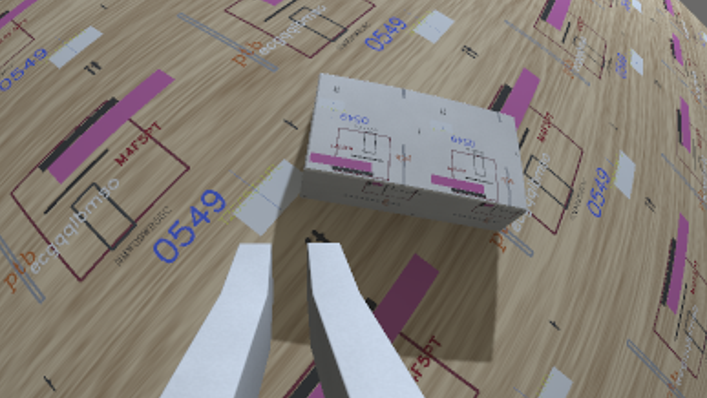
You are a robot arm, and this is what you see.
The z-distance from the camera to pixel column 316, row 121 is 17.8 cm.
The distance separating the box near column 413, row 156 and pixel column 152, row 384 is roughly 15.6 cm.
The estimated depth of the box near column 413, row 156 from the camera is 18.0 cm.
